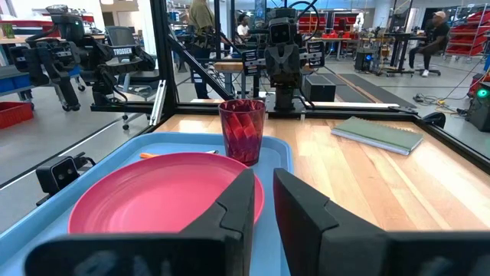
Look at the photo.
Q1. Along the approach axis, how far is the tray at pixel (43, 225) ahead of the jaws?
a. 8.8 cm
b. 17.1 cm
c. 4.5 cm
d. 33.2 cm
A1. b.

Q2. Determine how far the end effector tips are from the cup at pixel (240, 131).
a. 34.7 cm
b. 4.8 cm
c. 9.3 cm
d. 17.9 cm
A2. a.

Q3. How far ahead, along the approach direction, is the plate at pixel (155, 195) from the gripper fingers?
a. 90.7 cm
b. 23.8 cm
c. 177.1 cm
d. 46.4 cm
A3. b.

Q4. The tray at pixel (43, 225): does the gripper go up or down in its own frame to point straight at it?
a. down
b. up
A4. a.

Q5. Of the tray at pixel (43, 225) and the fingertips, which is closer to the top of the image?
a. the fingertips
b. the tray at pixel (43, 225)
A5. a.

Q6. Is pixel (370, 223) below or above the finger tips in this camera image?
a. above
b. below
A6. b.

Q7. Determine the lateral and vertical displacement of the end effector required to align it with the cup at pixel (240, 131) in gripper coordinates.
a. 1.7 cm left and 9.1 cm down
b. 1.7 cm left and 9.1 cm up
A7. a.

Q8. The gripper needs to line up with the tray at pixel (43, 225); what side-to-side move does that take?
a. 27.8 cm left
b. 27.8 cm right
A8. a.

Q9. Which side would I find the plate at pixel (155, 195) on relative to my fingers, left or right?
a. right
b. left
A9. b.

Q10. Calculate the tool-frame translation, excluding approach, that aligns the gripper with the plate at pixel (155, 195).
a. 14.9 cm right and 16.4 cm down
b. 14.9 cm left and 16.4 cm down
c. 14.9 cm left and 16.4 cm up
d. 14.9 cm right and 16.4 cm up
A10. b.

